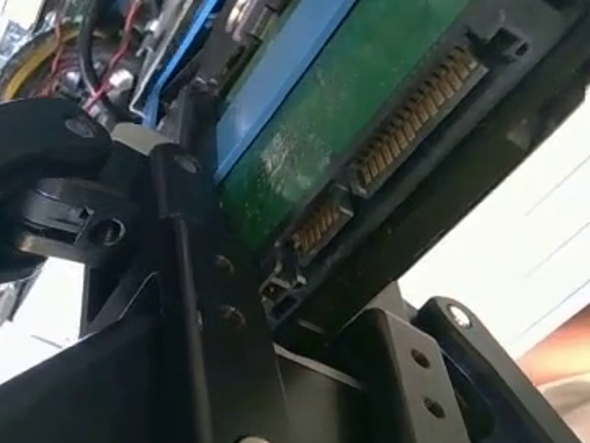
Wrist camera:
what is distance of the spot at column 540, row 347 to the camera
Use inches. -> 22.7 inches
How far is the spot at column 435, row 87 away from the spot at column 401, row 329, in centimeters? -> 3.8 centimeters
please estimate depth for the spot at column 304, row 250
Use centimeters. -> 11.1 centimeters
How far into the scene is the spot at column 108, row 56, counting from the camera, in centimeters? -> 27.4 centimeters
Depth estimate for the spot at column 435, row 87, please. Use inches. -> 3.7 inches
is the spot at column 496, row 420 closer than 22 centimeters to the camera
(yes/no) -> Yes
